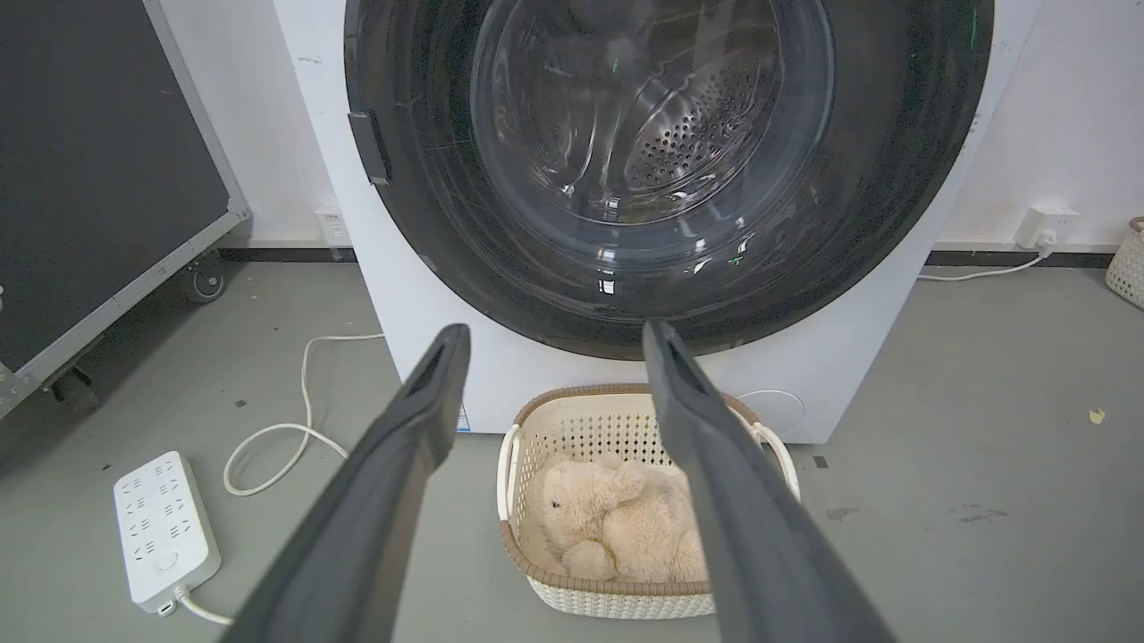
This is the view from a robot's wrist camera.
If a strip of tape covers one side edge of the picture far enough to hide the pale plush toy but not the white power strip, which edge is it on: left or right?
right

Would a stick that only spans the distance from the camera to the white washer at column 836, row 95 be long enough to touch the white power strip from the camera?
no

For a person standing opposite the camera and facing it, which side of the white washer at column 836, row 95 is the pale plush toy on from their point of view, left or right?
right

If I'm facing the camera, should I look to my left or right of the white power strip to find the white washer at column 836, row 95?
left

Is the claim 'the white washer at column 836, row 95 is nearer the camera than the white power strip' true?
yes

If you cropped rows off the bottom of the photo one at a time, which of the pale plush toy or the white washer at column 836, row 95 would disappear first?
the pale plush toy

